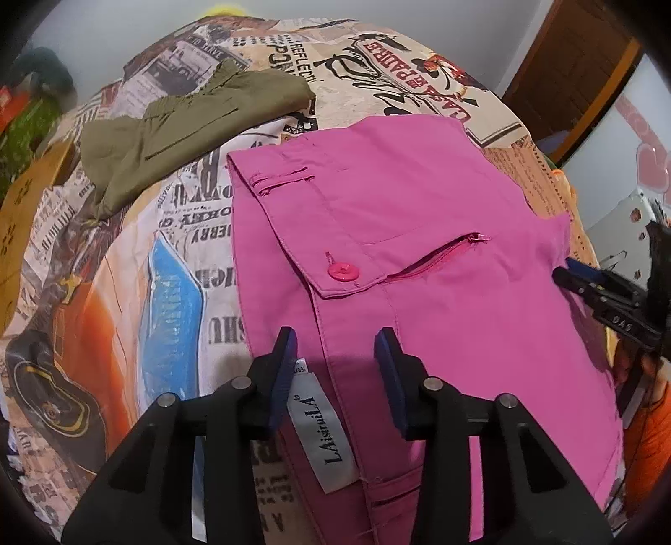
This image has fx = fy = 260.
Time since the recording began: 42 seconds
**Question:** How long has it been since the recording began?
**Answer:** 42 seconds

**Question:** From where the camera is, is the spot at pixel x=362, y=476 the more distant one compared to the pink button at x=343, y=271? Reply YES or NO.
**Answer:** NO.

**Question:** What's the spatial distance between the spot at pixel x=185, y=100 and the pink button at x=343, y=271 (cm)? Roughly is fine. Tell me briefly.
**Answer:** Somewhere around 34 centimeters.

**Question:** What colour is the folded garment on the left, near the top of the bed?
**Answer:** It is olive green.

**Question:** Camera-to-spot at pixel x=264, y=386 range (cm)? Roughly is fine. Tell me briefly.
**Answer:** I'd estimate 8 centimeters.

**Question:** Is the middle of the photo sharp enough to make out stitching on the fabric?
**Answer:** Yes, fairly sharp

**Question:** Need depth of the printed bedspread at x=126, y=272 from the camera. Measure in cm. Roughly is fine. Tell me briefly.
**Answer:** About 14 centimeters.

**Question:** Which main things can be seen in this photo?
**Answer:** Two folded garments, a printed bedspread, black grippers, a door

